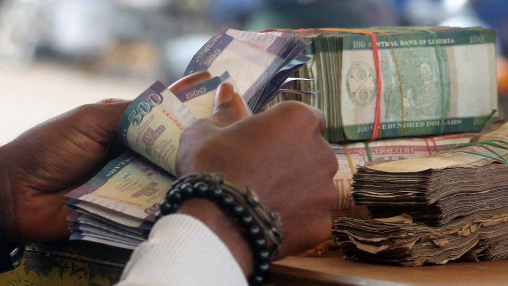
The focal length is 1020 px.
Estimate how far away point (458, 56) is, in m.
0.914
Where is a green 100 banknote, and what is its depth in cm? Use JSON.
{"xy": [404, 77], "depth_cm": 89.3}
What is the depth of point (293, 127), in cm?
65.9
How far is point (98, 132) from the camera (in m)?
0.758
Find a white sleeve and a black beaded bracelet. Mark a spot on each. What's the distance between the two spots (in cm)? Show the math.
White sleeve: pixel (182, 257), depth ≈ 60.3 cm
Black beaded bracelet: pixel (235, 207), depth ≈ 62.0 cm
Difference across the image ≈ 4.2 cm
Depth difference = 62.0 − 60.3 = 1.7 cm
Straight-line distance = √(difference across the image² + depth difference²) = √(4.2² + 1.7²) = 4.5 cm
